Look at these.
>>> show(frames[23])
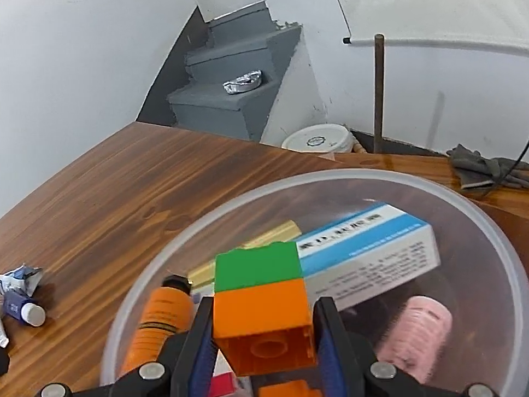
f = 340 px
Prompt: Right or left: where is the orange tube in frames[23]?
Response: Left

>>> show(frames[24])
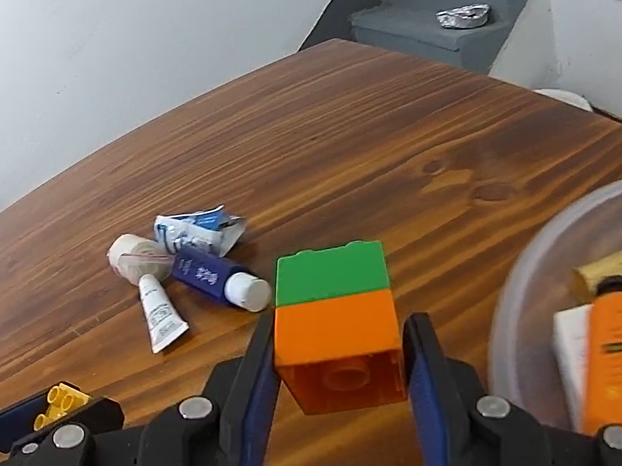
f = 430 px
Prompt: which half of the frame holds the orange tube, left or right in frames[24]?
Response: Right

